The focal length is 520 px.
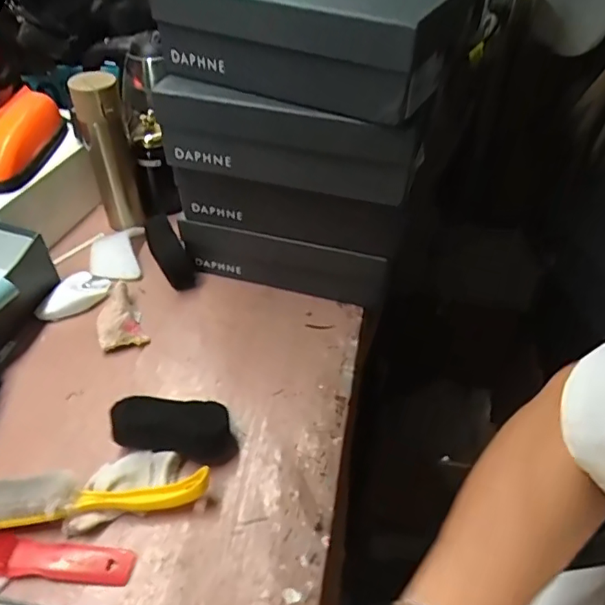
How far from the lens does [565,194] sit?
92.6 cm

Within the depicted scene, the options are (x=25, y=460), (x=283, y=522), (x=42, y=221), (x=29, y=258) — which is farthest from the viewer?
(x=42, y=221)

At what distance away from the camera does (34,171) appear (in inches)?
30.59

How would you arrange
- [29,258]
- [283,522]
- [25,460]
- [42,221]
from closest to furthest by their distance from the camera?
[283,522] → [25,460] → [29,258] → [42,221]

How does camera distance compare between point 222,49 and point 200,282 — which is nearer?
point 222,49

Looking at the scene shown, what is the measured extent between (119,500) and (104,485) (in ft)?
0.081

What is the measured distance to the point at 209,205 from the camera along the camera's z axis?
68.7cm

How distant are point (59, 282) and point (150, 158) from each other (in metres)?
0.237

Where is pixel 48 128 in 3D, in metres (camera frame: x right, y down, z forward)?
(-0.388, -0.265, 0.798)

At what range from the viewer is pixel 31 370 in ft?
2.140

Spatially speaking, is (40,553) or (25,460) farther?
(25,460)

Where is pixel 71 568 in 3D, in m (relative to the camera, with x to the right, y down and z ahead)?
(-0.216, 0.249, 0.488)

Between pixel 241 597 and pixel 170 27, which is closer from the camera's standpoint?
pixel 241 597

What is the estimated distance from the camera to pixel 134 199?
83.9 centimetres

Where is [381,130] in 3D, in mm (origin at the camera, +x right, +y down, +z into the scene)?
(78, -170, 520)

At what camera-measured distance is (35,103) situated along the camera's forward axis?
2.586 feet

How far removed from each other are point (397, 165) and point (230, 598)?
451 mm

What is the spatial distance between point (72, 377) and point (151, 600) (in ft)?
0.947

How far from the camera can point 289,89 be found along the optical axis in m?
0.531

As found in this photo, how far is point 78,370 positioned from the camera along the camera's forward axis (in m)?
0.656

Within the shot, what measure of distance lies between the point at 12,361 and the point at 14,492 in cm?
23.1

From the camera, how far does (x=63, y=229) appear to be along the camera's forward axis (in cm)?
85.2

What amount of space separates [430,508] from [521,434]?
61.1 centimetres
